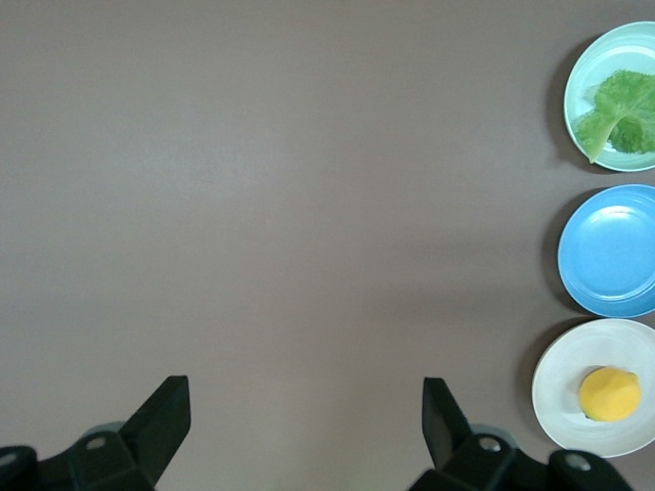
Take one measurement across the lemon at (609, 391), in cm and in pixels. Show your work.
True span ~ 7.8 cm
Edges: (609, 367), (609, 421)
Span in pixels = 421 - 367 = 54 px
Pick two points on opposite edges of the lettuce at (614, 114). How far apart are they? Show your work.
True span ~ 10.5 cm
Edges: (614, 73), (614, 148)
Span in pixels = 148 - 73 = 75 px
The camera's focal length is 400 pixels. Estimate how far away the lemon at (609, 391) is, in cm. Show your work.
Distance = focal length * true span / span in pixels = 400 * 7.8 / 54 = 57.8 cm
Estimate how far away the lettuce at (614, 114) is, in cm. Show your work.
Distance = focal length * true span / span in pixels = 400 * 10.5 / 75 = 56.0 cm
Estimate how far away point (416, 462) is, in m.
0.644
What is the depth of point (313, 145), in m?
0.579
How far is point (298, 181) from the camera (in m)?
0.586
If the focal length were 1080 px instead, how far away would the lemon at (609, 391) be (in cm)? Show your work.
Distance = focal length * true span / span in pixels = 1080 * 7.8 / 54 = 156.0 cm
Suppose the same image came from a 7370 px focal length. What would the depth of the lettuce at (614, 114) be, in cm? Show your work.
Distance = focal length * true span / span in pixels = 7370 * 10.5 / 75 = 1031.8 cm
